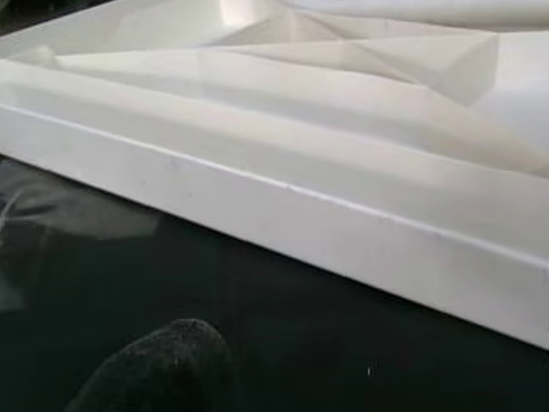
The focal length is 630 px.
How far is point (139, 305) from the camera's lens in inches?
9.68

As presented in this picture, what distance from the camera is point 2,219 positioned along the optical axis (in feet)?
1.041

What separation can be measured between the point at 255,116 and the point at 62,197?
109 millimetres

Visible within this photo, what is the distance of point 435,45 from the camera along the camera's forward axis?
0.373 metres

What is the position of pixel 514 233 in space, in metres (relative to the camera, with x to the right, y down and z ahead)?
(0.081, 0.009, 0.203)

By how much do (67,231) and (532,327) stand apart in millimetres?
212

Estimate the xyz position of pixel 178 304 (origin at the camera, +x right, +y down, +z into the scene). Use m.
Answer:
(-0.036, 0.038, 0.244)

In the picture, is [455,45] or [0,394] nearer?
[0,394]

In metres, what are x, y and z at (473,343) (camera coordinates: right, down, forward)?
(0.068, 0.047, 0.204)

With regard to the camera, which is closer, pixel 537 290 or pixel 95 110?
pixel 537 290

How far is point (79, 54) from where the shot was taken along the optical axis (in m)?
0.449

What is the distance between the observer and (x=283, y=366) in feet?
0.684

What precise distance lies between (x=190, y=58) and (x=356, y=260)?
0.707 ft

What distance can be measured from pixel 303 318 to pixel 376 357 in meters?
0.033

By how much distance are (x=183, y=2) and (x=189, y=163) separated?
30.8cm

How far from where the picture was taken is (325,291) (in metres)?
0.238

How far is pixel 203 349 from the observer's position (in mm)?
95

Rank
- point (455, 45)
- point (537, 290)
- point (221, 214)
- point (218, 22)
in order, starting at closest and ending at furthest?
point (537, 290) < point (221, 214) < point (455, 45) < point (218, 22)

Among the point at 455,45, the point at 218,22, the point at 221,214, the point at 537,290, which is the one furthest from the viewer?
the point at 218,22

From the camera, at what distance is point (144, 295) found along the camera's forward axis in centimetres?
25.1

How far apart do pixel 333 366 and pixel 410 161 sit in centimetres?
8.9

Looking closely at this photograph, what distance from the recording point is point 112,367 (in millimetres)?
83

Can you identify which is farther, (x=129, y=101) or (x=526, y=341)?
(x=129, y=101)
